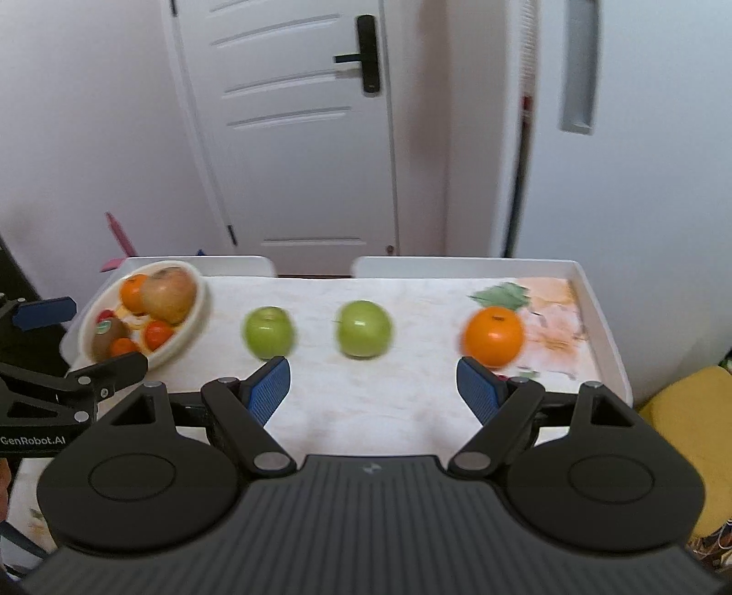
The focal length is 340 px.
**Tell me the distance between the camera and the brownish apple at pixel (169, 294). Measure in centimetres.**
34.8 cm

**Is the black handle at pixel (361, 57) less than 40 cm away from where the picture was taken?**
No

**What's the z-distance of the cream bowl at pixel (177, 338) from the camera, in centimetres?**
32.8 cm

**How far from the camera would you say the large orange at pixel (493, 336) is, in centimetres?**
29.1 cm

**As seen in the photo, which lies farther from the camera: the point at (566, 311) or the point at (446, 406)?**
The point at (566, 311)

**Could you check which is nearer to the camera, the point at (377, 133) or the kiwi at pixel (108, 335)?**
The kiwi at pixel (108, 335)

